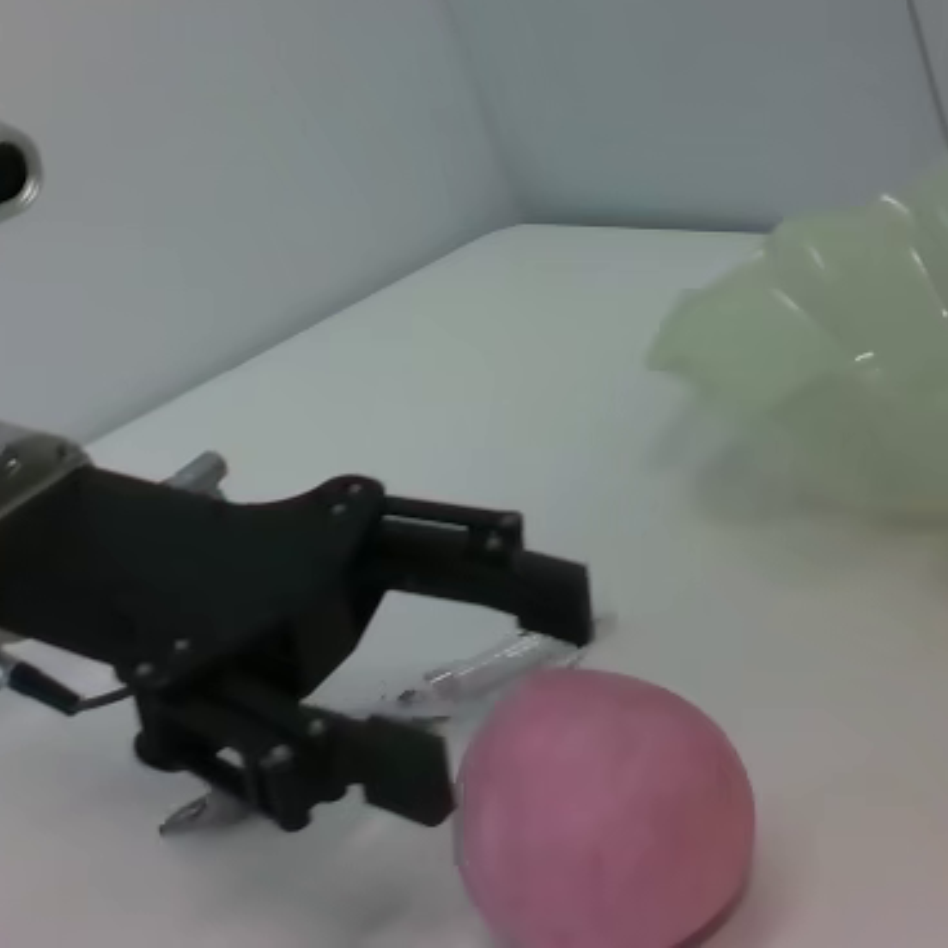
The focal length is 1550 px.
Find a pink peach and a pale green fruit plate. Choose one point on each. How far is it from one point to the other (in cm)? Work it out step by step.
Pink peach: at (601, 812), depth ≈ 32.1 cm
Pale green fruit plate: at (928, 333), depth ≈ 57.6 cm
Offset in the image plane ≈ 17.8 cm
Depth offset = 57.6 - 32.1 = 25.5 cm
Straight-line distance = sqrt(offset in the image plane^2 + depth offset^2) = sqrt(17.8^2 + 25.5^2) = 31.1 cm
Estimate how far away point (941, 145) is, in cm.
66.2
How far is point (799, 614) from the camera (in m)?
0.449
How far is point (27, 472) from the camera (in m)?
0.406
